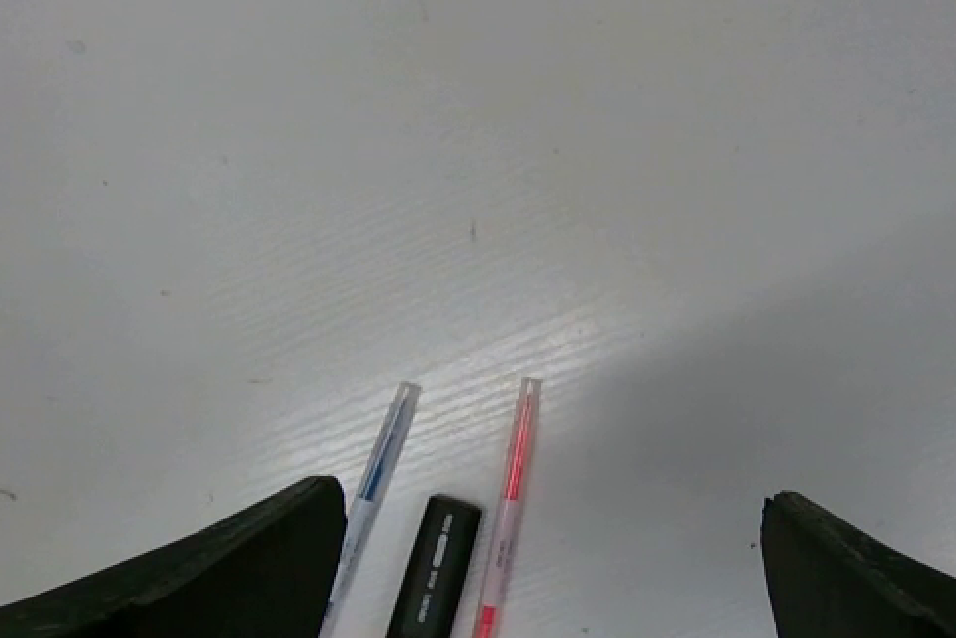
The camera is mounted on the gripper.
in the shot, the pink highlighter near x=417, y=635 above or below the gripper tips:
below
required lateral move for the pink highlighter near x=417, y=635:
left
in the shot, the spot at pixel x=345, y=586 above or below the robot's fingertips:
below
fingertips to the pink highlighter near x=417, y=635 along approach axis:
0.055 m
